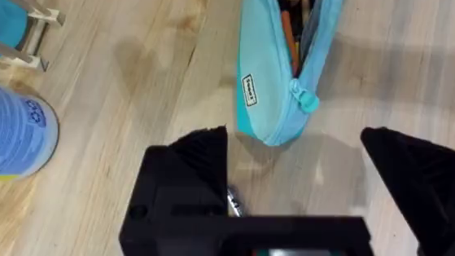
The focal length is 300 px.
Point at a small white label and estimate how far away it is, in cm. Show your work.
Pixel: (249, 90)
Opposite edges: (246, 76), (252, 105)
Span in the image = sqrt((252 - 246)^2 + (105 - 76)^2) = 30 px
True span ≈ 3.2 cm
Distance from the camera = focal length * true span / span in the image = 300 * 3.2 / 30 = 32.0 cm
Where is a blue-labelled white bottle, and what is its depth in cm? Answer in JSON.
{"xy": [14, 125], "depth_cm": 30.3}
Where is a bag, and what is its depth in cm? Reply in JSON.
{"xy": [277, 100], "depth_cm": 27.9}
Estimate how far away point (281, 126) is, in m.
0.285
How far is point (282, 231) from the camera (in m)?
0.093
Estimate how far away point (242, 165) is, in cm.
34.8
